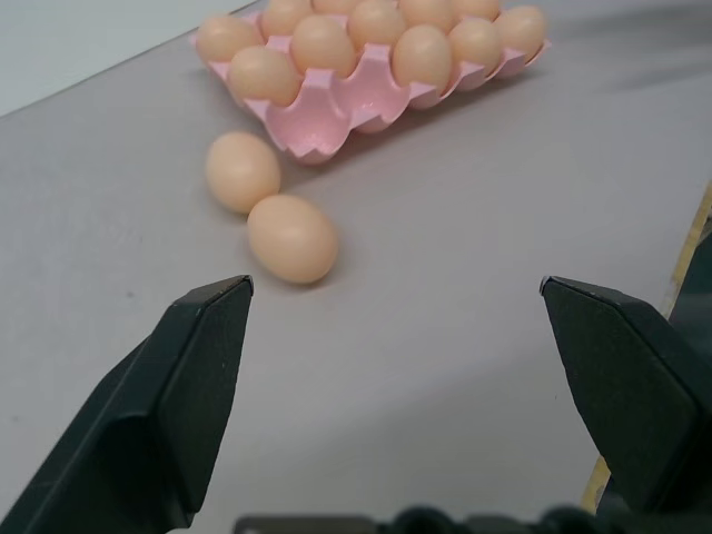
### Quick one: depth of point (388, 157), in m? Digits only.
0.28

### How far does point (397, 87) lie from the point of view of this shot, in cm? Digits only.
28

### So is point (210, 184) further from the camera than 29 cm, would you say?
No.

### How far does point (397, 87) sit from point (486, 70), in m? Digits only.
0.07

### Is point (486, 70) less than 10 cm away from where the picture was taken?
No.

